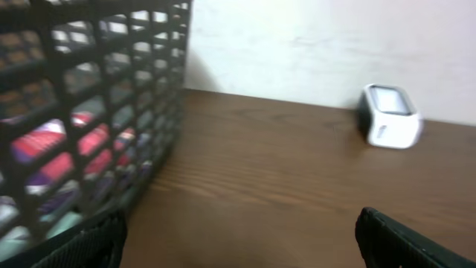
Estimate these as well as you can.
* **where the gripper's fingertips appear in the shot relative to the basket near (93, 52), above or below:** Below.
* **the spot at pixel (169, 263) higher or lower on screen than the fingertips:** Lower.
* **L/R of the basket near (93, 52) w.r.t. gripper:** Left.
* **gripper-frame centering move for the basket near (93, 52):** 3.8 in left / 2.0 in up.
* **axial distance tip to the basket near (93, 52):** 3.7 in.
